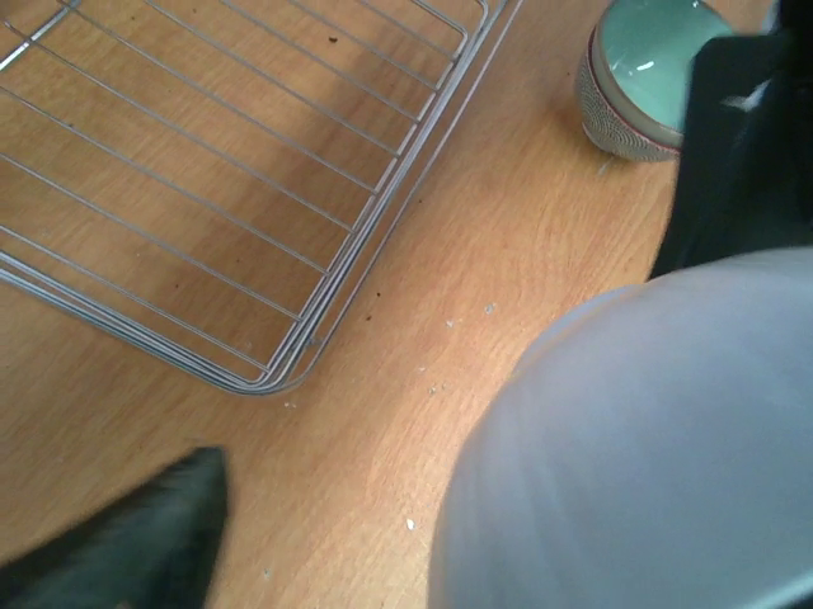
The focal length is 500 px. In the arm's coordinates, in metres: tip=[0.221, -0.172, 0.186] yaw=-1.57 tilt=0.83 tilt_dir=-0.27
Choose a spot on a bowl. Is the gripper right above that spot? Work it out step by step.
Bowl: pixel (633, 76)
Spot straight below the gripper: (309, 472)
Error right in the picture ≈ 0.178 m
Error up in the picture ≈ 0.242 m
Picture right, in the arm's axes = (cos(yaw), sin(yaw)) = (cos(-1.57), sin(-1.57)) = (0.001, -1.000)
Picture up, in the arm's axes = (-sin(yaw), cos(yaw)) = (1.000, 0.001)
Move = error right × picture right + error up × picture up = 0.178 × (0.001, -1.000) + 0.242 × (1.000, 0.001) = (0.242, -0.178) m
Goal = tip + move = (0.221, -0.172) + (0.242, -0.178) = (0.463, -0.350) m
Distance to move = √(0.242² + (-0.178)²) = 0.300 m
Lined up (within 0.02 m)? 0.300 ≥ 0.02, so no
